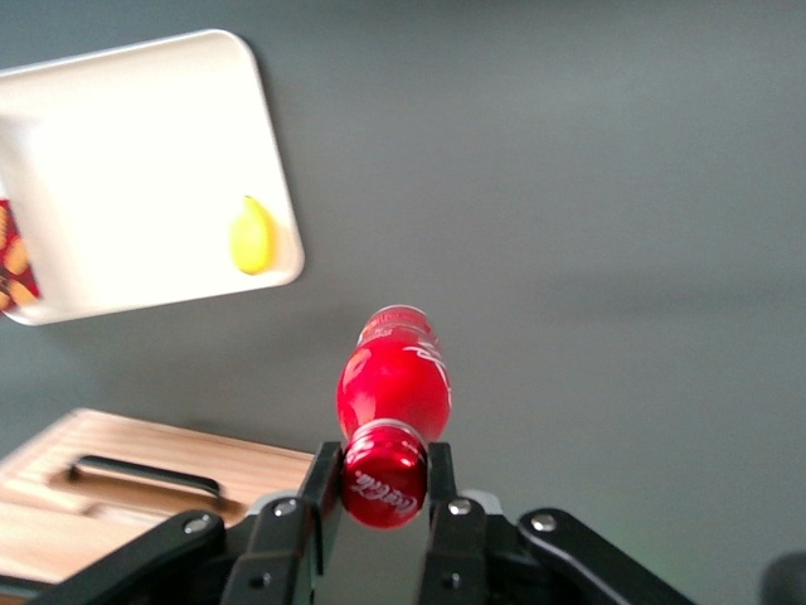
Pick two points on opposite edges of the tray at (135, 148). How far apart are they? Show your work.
Actual size ≈ 27.0 cm
Opposite edges: (117, 48), (159, 304)
Apparent size = √((159 - 117)² + (304 - 48)²) = 259 px
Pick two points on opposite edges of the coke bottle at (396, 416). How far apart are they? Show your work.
Actual size ≈ 4.2 cm
Opposite edges: (338, 416), (447, 416)
Apparent size = 447 - 338 = 109 px
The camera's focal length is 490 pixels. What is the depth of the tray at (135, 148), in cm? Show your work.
Distance = focal length × actual size / apparent size = 490 × 27.0 / 259 = 51.1 cm
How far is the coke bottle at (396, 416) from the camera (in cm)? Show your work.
Distance = focal length × actual size / apparent size = 490 × 4.2 / 109 = 18.9 cm
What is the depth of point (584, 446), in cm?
61.7
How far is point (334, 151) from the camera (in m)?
0.510
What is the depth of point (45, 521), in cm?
47.4
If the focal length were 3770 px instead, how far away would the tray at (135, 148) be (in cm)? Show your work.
Distance = focal length × actual size / apparent size = 3770 × 27.0 / 259 = 393.0 cm
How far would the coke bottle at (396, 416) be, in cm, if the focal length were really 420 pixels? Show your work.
Distance = focal length × actual size / apparent size = 420 × 4.2 / 109 = 16.2 cm
